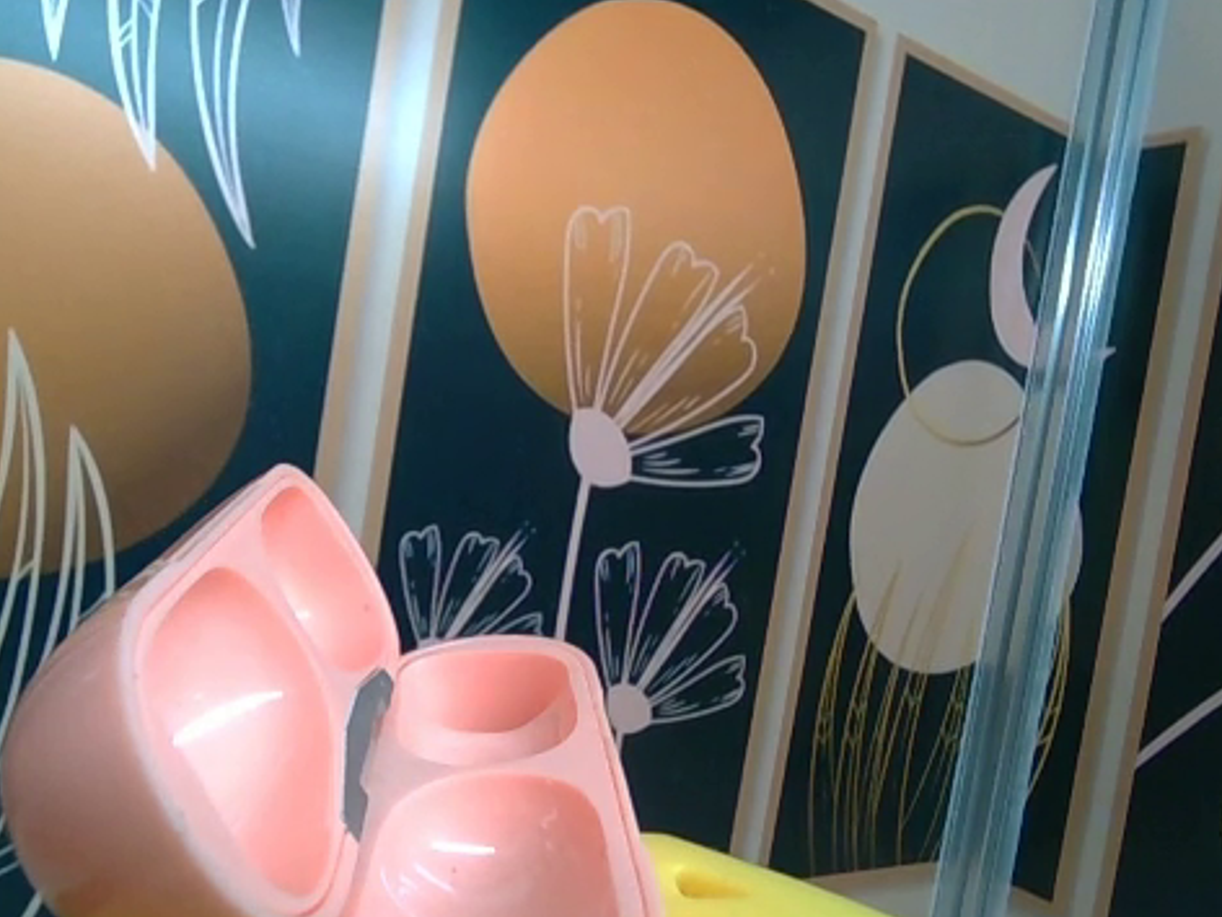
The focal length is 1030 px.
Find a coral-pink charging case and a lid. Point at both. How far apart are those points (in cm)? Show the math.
Coral-pink charging case: pixel (462, 894), depth ≈ 6.9 cm
Lid: pixel (203, 835), depth ≈ 5.7 cm
Gap across the image ≈ 1.6 cm
Depth gap = 6.9 - 5.7 = 1.2 cm
Total distance = √(gap across the image² + depth gap²) = √(1.6² + 1.2²) = 2.0 cm
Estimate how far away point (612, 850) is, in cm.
7.1
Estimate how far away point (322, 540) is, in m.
0.10
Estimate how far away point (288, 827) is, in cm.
6.8
